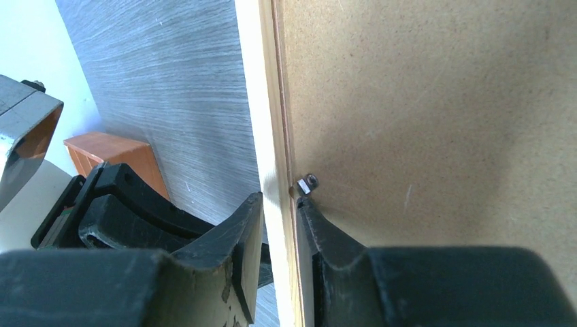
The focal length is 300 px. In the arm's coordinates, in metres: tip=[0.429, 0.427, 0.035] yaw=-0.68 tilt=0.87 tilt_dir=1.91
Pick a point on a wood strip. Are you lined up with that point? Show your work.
Wood strip: pixel (267, 93)
Spot straight below the gripper: (284, 199)
Gap right in the image ≈ -0.010 m
Gap up in the image ≈ 0.054 m
Image right, in the arm's axes = (cos(yaw), sin(yaw)) = (cos(-0.68), sin(-0.68)) = (0.778, -0.629)
Image up, in the arm's axes = (-sin(yaw), cos(yaw)) = (0.629, 0.778)
Move = gap right · image right + gap up · image up = -0.010 · (0.778, -0.629) + 0.054 · (0.629, 0.778) = (0.026, 0.048) m
Goal = tip + move = (0.429, 0.427) + (0.026, 0.048) = (0.455, 0.475) m
Distance to move = √(0.026² + 0.048²) = 0.055 m
Lined up (within 0.02 m)? 0.055 ≥ 0.02, so no
